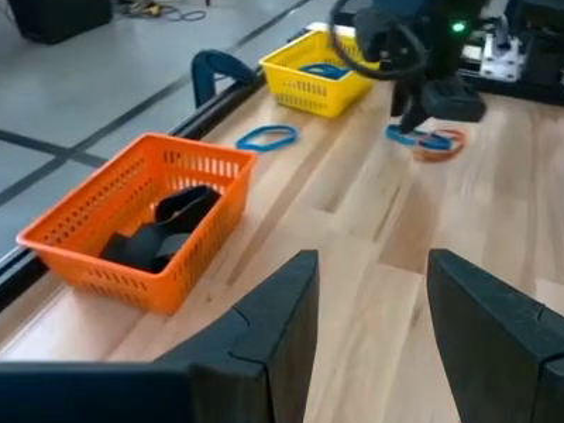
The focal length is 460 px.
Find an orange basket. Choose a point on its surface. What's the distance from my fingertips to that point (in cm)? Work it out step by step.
Where the fingertips would meet: at (379, 272), depth ≈ 11.0 cm
Orange basket: at (162, 165), depth ≈ 42.1 cm
Forward = object depth − fingertip depth = 42.1 − 11.0 = 31.1 cm
Right of the fingertips ≈ -17.1 cm
Down from the fingertips ≈ -4.4 cm
Straight-line distance = √(forward² + right² + down²) = √(31.1² + (-17.1)² + (-4.4)²) = 35.8 cm
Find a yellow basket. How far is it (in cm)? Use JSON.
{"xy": [303, 90], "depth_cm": 55.4}
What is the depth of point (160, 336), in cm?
31.3
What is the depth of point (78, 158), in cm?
200.8
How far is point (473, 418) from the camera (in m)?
0.081
